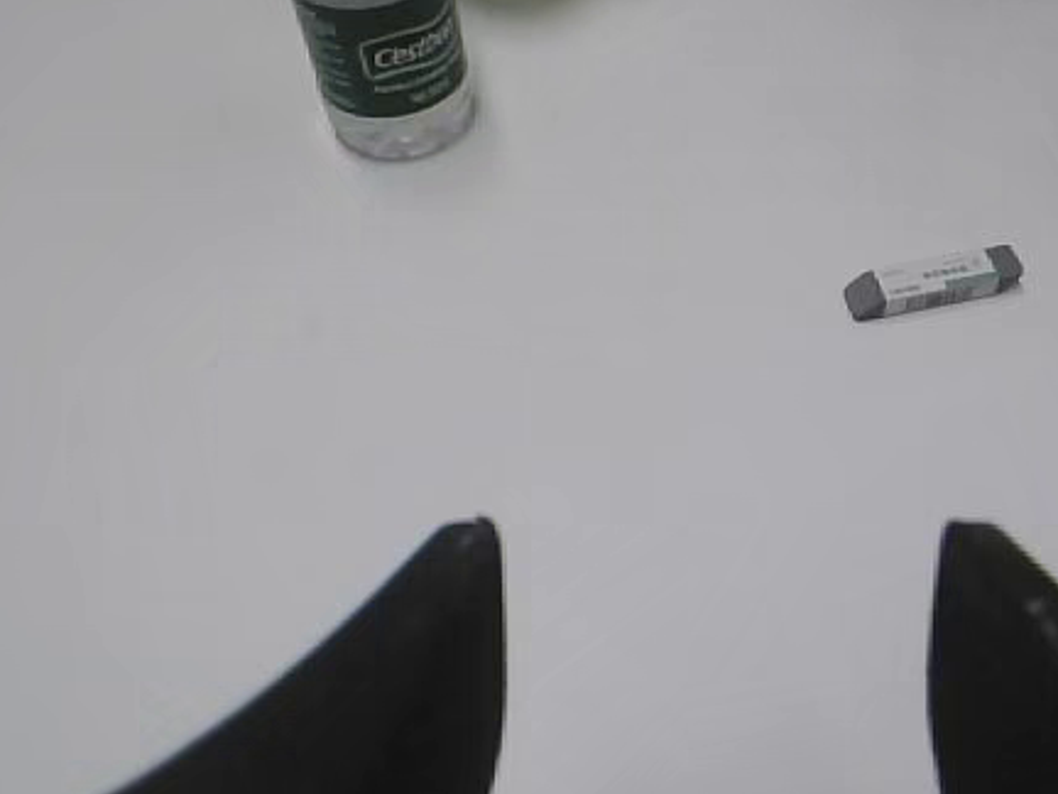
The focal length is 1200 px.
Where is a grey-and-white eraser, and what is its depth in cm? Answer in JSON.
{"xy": [963, 278], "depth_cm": 43.8}
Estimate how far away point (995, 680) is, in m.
0.10
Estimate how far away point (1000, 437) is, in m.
0.41
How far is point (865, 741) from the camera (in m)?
0.34
